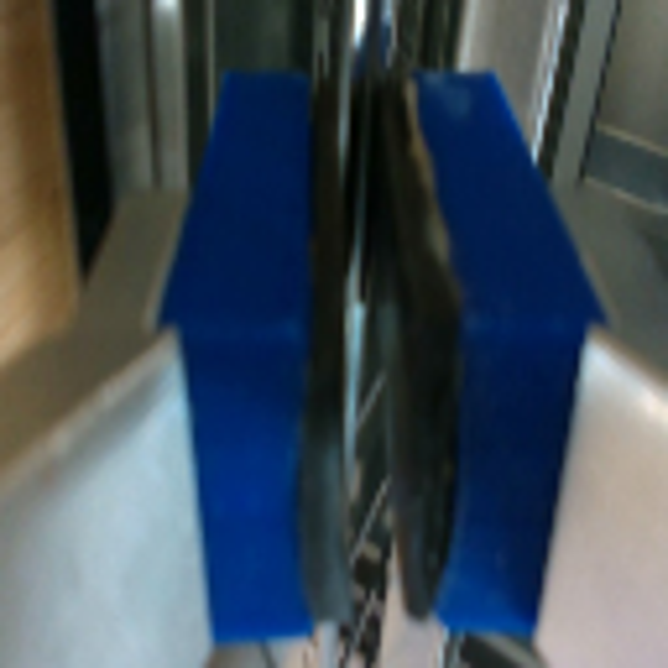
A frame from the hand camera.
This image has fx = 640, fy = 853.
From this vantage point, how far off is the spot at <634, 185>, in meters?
It's about 0.32 meters away.
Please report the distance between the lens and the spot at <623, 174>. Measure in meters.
Roughly 0.32 meters.
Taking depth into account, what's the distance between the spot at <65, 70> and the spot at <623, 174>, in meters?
Close to 0.27 meters.
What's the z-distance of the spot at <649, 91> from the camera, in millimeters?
That's 315 millimeters.
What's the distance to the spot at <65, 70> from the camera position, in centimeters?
Around 15 centimeters.
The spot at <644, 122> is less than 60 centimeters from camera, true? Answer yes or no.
Yes.
